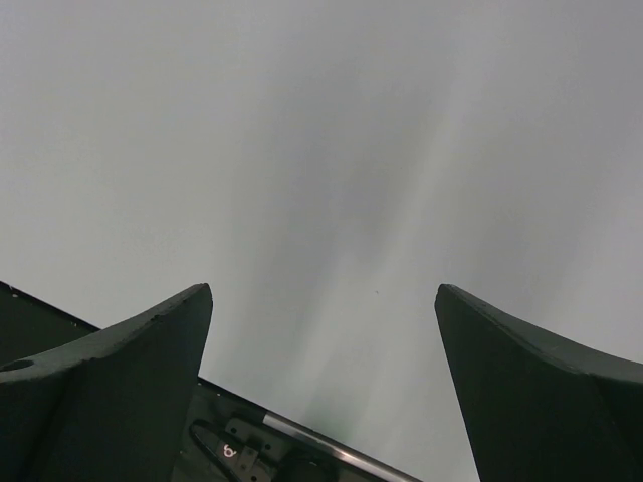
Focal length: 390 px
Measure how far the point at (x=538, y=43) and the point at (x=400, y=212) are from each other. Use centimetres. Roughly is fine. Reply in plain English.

Between the point at (x=538, y=43) and the point at (x=400, y=212), the distance is 20cm.

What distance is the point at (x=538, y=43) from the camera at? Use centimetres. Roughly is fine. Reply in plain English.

From the viewpoint of this photo, the point at (x=538, y=43) is 37cm away.

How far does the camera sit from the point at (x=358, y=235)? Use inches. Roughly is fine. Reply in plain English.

Measured from the camera, the point at (x=358, y=235) is 15in away.

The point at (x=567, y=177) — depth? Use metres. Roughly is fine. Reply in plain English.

Seen from the camera, the point at (x=567, y=177) lies at a depth of 0.37m.

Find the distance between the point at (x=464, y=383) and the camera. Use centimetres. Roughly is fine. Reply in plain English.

From the viewpoint of this photo, the point at (x=464, y=383) is 12cm away.

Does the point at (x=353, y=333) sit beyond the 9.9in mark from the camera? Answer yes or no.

Yes.

